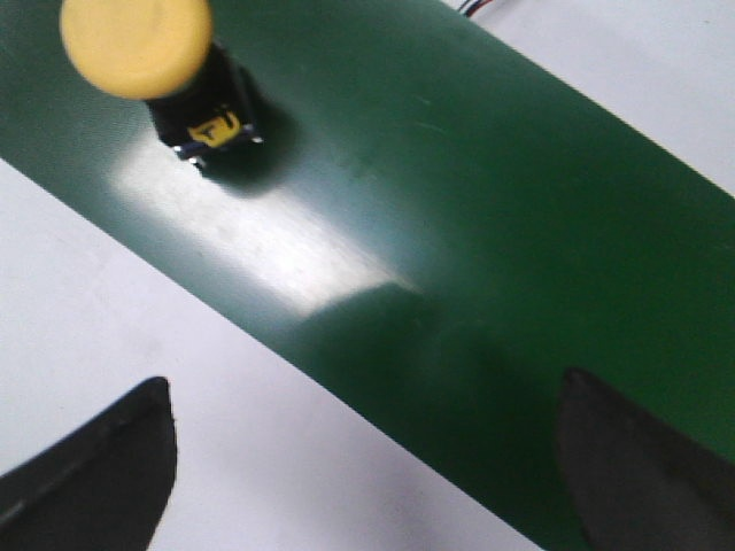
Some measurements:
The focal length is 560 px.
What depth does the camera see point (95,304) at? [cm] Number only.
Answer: 28.2
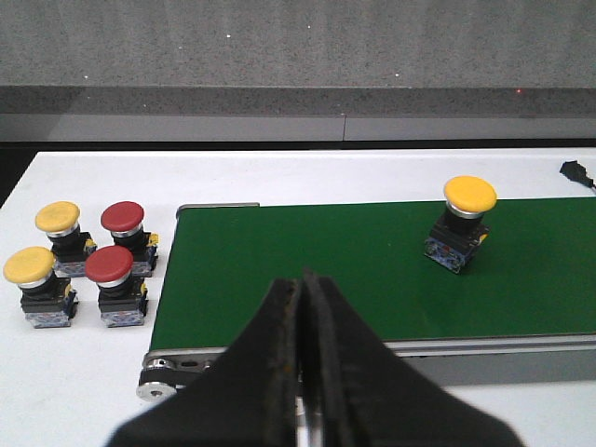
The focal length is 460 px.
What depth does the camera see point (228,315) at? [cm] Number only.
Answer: 35.0
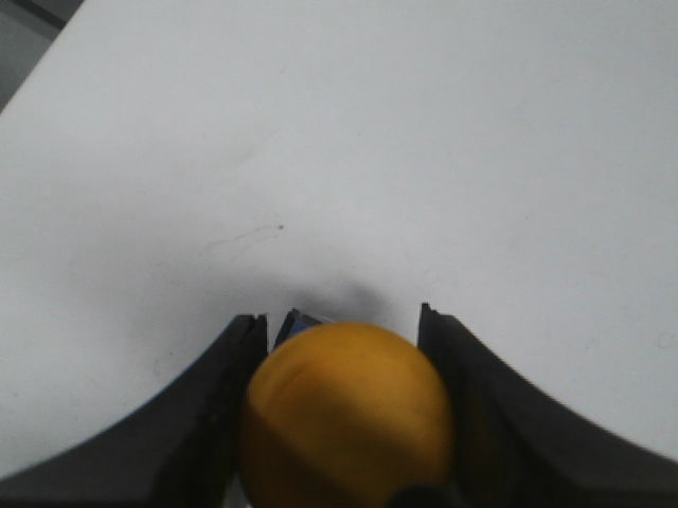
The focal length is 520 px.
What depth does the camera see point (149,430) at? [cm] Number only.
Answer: 7.4
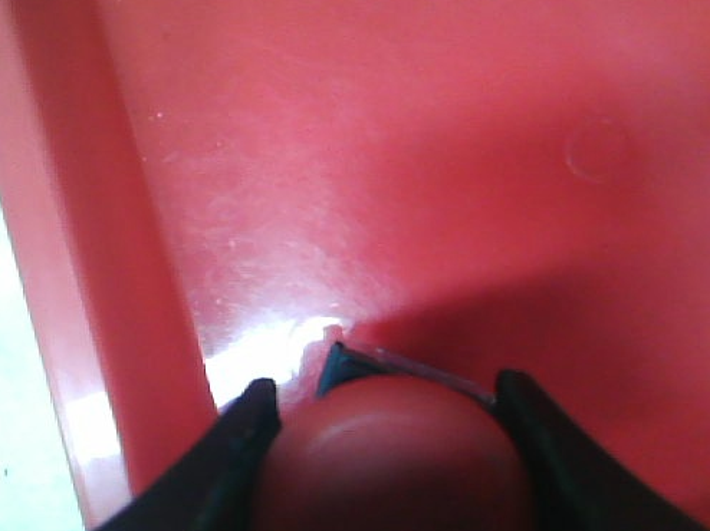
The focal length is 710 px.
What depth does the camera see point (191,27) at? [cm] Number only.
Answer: 19.1
